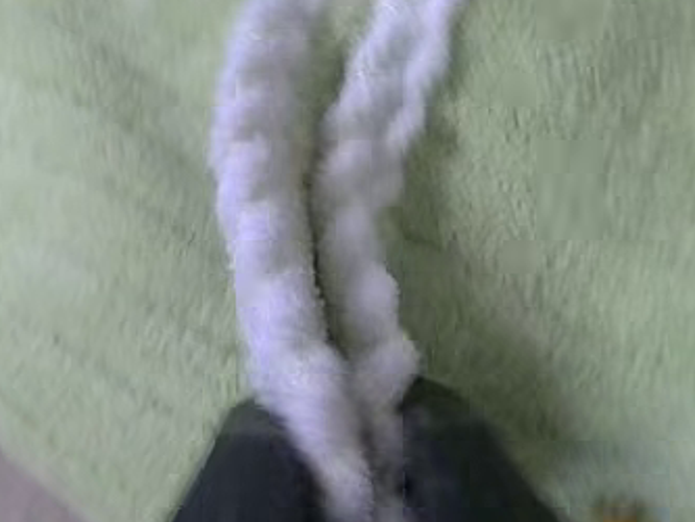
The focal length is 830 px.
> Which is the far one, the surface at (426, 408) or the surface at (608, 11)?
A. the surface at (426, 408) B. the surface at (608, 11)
B
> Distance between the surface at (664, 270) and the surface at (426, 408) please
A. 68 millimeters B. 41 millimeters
B
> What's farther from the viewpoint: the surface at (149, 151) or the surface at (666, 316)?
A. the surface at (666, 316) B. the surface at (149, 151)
B
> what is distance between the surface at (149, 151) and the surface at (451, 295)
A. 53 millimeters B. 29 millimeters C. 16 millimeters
A
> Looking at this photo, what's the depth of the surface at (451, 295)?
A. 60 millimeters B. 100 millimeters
B
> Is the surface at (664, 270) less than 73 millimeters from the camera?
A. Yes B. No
B
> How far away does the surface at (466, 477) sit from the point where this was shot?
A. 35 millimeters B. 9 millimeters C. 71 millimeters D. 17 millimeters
C
